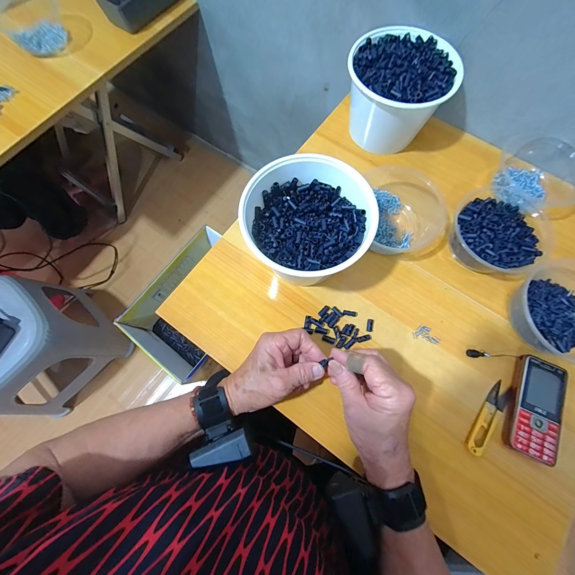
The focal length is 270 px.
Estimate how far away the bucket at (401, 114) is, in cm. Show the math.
Edge pixels: (395, 26), (395, 153)
Physical size across the view: about 21.9 cm
Size in the image = 153 - 26 = 127 px
Depth = focal length * physical size / size in the image = 270 * 21.9 / 127 = 46.6 cm
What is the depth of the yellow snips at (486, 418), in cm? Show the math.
Edge pixels: (509, 387), (472, 455)
Physical size across the view: about 10.3 cm
Size in the image = sqrt((509 - 472)^2 + (455 - 387)^2) = 77 px
Depth = focal length * physical size / size in the image = 270 * 10.3 / 77 = 36.1 cm
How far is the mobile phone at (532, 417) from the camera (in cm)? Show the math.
Edge pixels: (543, 360), (529, 457)
Physical size across the view: about 13.1 cm
Size in the image = sqrt((543 - 529)^2 + (457 - 360)^2) = 98 px
Depth = focal length * physical size / size in the image = 270 * 13.1 / 98 = 36.1 cm
